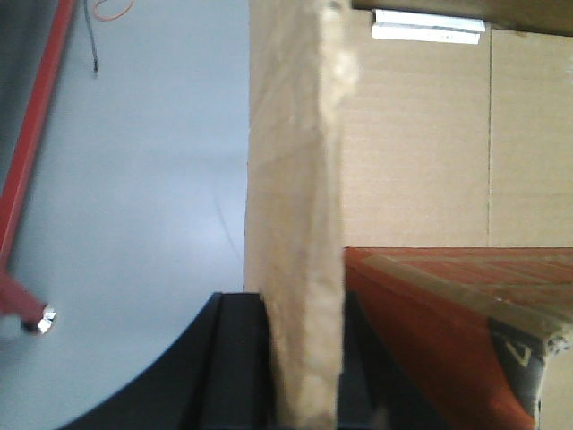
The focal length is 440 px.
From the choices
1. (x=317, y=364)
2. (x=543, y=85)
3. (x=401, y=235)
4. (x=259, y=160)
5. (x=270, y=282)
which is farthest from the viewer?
(x=543, y=85)

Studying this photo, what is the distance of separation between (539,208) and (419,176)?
106 millimetres

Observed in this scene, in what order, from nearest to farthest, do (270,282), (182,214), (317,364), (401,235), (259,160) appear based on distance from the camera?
(317,364)
(270,282)
(259,160)
(401,235)
(182,214)

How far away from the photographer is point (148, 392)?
71 millimetres

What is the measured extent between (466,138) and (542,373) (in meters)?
0.215

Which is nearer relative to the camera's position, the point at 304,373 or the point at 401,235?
the point at 304,373

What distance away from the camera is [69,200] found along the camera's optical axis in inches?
55.43

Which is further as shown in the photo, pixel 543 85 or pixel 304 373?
pixel 543 85

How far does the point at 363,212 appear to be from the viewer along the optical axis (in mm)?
284

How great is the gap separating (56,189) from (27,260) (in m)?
0.257

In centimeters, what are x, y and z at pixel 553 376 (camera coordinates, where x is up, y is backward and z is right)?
(-8.1, -20.0, 12.5)

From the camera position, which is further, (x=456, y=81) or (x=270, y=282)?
(x=456, y=81)

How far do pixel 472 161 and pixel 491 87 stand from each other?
0.196ft

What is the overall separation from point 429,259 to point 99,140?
4.765 feet

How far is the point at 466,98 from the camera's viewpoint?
1.029ft

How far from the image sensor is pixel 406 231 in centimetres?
28.2

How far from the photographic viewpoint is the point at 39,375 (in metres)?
1.180

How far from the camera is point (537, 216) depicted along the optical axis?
321mm

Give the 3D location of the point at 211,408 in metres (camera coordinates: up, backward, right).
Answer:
(-0.035, -0.074, -0.011)

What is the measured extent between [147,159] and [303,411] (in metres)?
1.466

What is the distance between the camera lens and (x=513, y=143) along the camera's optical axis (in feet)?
1.061

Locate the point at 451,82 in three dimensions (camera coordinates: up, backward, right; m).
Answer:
(0.078, -0.309, 0.121)

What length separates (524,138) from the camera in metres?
0.328
